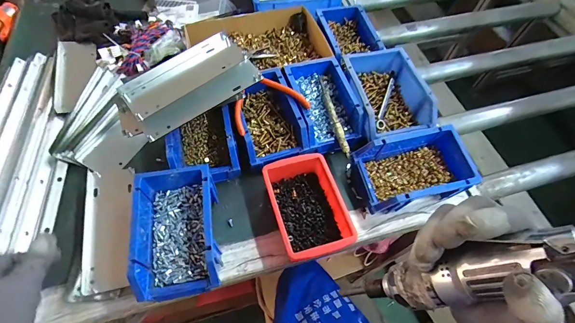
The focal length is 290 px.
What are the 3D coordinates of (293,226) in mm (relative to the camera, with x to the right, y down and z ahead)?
(8, 96, 429)

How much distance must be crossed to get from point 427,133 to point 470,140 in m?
0.459

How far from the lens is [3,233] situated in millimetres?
399

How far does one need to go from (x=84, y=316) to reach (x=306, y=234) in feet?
0.998

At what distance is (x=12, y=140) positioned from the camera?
46.6cm

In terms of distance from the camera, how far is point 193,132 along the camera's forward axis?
0.494 m

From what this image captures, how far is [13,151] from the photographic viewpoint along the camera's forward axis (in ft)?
1.502

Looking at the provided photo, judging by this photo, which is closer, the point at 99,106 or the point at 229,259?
the point at 229,259

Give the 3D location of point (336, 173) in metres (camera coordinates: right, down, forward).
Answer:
(0.085, 0.021, 0.501)

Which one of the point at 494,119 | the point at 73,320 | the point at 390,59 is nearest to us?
the point at 73,320

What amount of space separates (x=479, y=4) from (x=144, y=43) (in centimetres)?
125.6

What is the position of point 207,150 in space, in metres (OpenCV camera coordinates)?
(-0.135, -0.018, 0.489)

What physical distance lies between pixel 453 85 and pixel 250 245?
5.895 feet

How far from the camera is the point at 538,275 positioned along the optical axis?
18.4 cm

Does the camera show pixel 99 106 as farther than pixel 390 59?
No

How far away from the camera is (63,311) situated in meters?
0.371

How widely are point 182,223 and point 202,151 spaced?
0.129m

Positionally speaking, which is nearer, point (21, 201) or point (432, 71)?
point (21, 201)

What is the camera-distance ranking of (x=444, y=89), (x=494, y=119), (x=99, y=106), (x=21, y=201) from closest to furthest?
(x=21, y=201) → (x=99, y=106) → (x=494, y=119) → (x=444, y=89)

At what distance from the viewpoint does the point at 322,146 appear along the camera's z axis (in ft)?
1.594

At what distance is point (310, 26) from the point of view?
24.01 inches

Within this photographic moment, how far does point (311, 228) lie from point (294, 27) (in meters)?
0.446

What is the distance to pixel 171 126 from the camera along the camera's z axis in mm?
412
